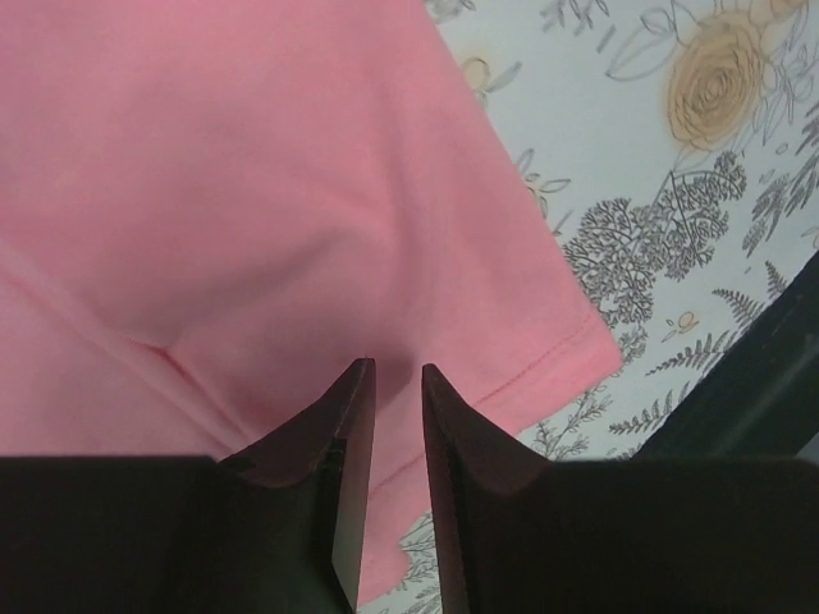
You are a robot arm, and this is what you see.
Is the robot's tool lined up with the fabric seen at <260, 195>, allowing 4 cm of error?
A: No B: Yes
A: No
